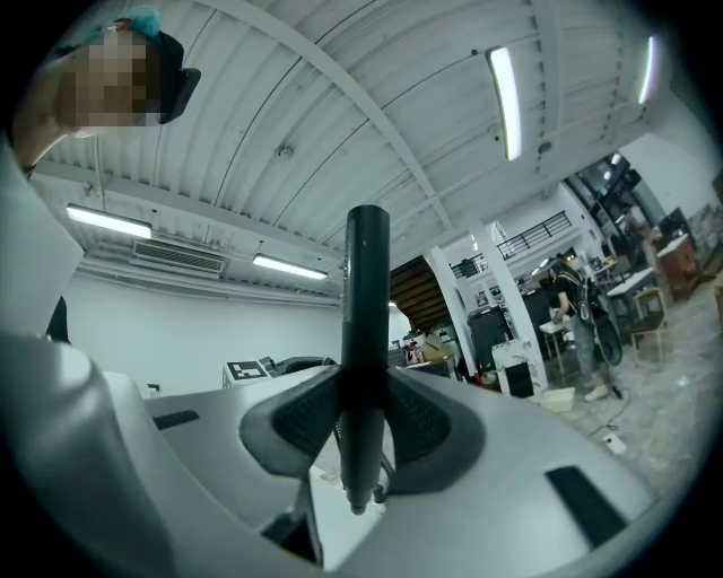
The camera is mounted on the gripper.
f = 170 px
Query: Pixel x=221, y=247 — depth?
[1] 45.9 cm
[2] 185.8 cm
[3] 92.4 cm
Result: [2]
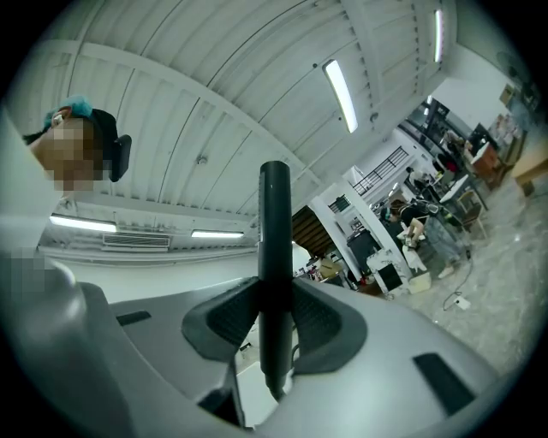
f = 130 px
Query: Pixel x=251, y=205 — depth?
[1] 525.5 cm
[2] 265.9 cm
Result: [2]
